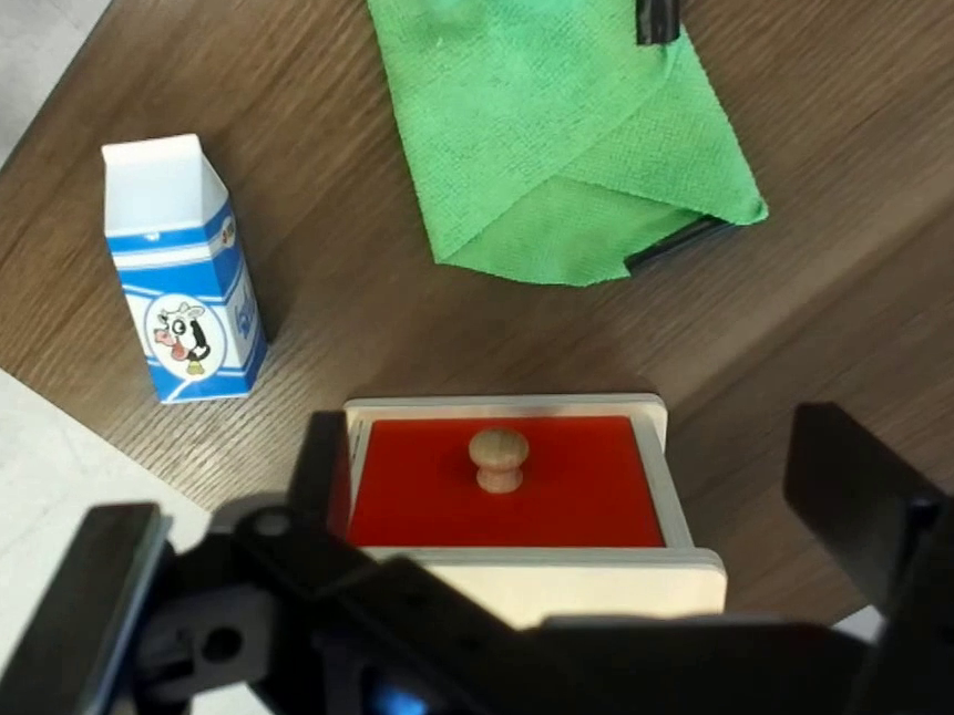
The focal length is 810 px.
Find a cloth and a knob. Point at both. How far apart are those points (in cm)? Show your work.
Cloth: pixel (534, 115), depth ≈ 30.3 cm
Knob: pixel (499, 447), depth ≈ 31.7 cm
Difference across the image ≈ 12.6 cm
Depth difference = 31.7 − 30.3 = 1.4 cm
Total distance = √(difference across the image² + depth difference²) = √(12.6² + 1.4²) = 12.7 cm
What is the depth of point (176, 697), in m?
0.101
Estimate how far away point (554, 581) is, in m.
0.276
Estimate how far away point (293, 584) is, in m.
0.100
